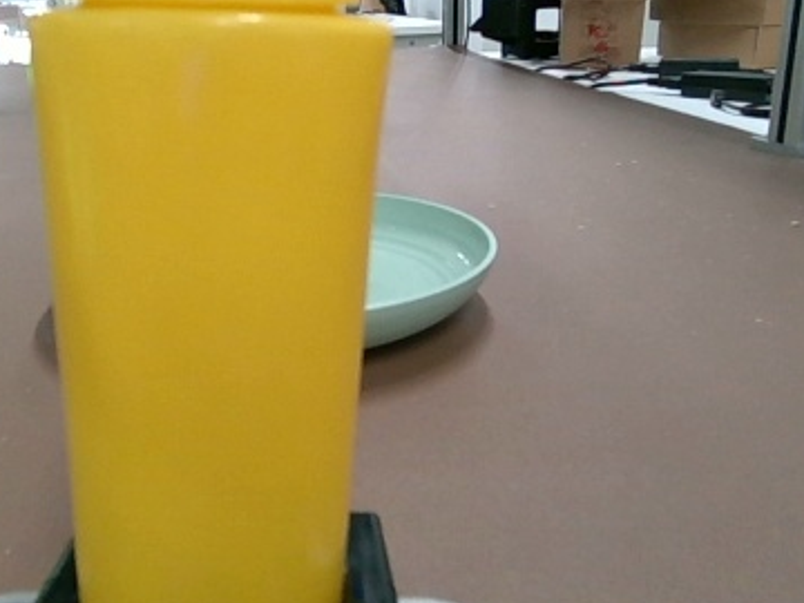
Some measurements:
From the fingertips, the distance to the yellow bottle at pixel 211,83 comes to 0.112m.
